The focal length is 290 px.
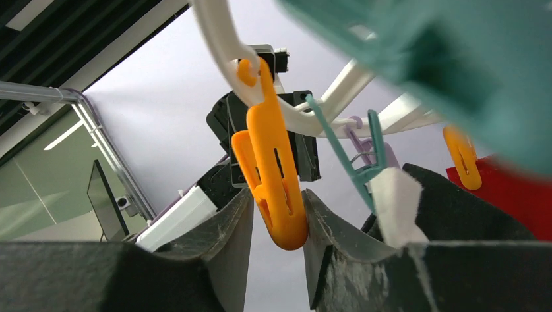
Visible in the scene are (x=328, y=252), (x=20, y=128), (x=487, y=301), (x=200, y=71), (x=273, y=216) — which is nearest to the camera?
(x=487, y=301)

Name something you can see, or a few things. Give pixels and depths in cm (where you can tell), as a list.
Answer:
- hanging orange clip (273, 176): 12.1 cm
- teal clip (370, 173)
- white sock (395, 203)

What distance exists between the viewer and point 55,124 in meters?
2.718

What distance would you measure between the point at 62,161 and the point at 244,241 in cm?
334.9

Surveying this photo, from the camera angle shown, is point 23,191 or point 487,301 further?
point 23,191

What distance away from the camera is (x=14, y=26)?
1.772 metres

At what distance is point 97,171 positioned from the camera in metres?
0.713

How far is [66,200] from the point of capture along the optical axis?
2776 mm

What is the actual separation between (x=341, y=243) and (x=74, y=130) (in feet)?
10.660

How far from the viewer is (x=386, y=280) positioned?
0.038 metres

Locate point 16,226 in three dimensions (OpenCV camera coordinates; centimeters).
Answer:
(-267.5, 73.0, 291.8)

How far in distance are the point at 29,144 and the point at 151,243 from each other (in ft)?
10.506

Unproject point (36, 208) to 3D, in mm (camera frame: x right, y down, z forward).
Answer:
(-2417, 536, 2860)

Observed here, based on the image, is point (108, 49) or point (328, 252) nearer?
point (328, 252)

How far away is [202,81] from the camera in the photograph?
791mm

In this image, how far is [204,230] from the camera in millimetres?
88

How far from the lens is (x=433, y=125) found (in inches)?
27.39

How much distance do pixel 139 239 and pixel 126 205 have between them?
1.285 feet
